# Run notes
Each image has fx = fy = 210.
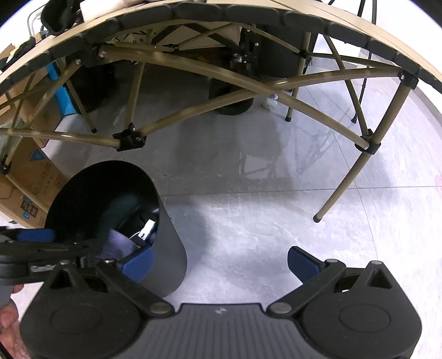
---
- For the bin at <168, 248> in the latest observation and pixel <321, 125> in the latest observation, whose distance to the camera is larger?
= pixel <321, 125> in the latest observation
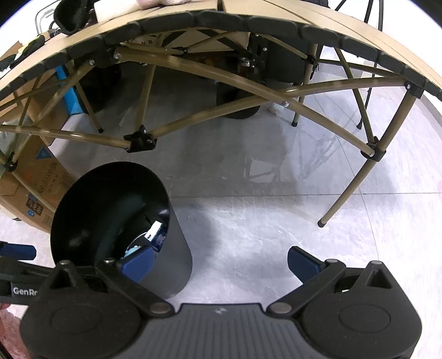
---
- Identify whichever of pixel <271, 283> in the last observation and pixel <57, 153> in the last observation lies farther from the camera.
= pixel <57, 153> in the last observation
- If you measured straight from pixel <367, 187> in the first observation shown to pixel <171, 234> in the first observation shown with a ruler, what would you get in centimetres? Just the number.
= 67.4
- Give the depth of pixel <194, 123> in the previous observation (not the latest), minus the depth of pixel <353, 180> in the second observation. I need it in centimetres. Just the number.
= 37.3
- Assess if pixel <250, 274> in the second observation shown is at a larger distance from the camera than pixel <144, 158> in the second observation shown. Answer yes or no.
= No.
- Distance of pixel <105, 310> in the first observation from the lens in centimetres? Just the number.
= 4.9
